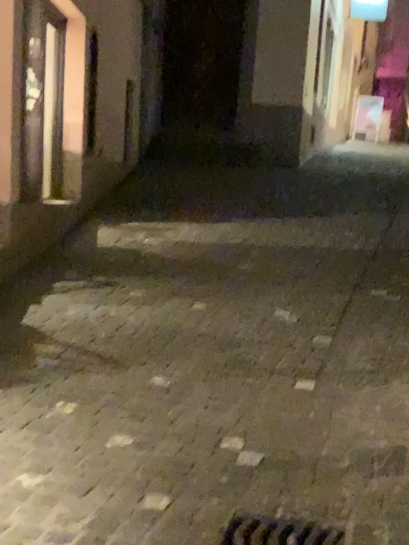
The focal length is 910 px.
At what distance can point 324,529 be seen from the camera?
2766 mm

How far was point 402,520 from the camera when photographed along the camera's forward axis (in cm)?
280

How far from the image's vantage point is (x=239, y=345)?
14.8ft

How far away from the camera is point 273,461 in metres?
3.26

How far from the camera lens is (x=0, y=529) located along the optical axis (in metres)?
2.64

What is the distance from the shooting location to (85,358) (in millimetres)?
4210

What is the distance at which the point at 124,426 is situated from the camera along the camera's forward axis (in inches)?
137

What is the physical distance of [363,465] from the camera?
3220 mm

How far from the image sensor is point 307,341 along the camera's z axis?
4.59 m
